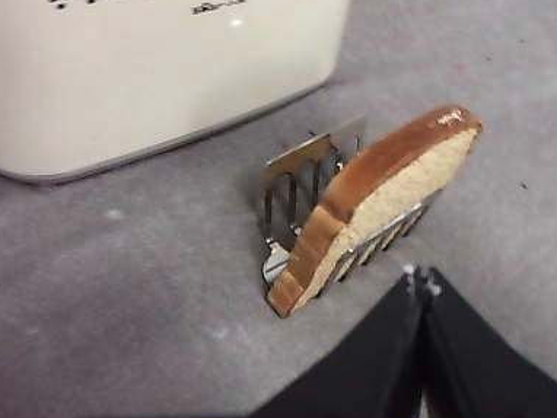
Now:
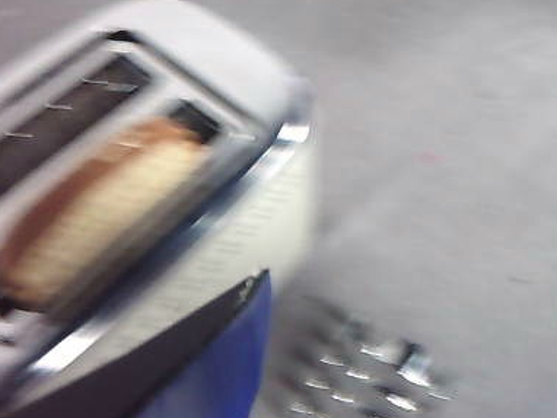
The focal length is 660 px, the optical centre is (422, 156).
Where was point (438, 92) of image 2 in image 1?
[480, 24]
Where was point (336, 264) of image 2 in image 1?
[344, 113]
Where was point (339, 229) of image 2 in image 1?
[356, 89]
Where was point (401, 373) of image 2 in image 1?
hidden
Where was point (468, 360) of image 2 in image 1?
[455, 229]
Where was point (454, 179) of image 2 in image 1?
[479, 89]
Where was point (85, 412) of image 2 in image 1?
on the gripper
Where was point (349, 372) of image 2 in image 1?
hidden
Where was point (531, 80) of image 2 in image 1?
out of view
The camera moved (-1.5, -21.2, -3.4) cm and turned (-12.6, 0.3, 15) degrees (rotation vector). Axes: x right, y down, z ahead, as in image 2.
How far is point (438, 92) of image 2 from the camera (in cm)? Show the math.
Match in image 1: (480, 24)
Lens distortion: small
With the camera's turn undone = (480, 24) rotated by (12.6, -0.3, -15) degrees = (422, -146)
Parallax in y = -146 - 92 = -238 px
Pixels from centre = -146 - 156 = -302 px
Depth = (focal length * move down - pixels from centre * move ahead) / parallax = (660 * (-21.2) - (-302) * (-3.4)) / (-238) = (-13992 - 1026.8) / (-238) = -15018.8 / (-238) = 63.1 cm
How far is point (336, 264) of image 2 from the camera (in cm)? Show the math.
Match in image 1: (344, 113)
Lens distortion: small
With the camera's turn undone = (344, 113) rotated by (12.6, -0.3, -15) degrees = (309, -12)
Parallax in y = -12 - 264 = -276 px
Pixels from centre = -12 - 156 = -168 px
Depth = (focal length * move down - pixels from centre * move ahead) / parallax = (660 * (-21.2) - (-168) * (-3.4)) / (-276) = (-13992 - 571.2) / (-276) = -14563.2 / (-276) = 52.8 cm
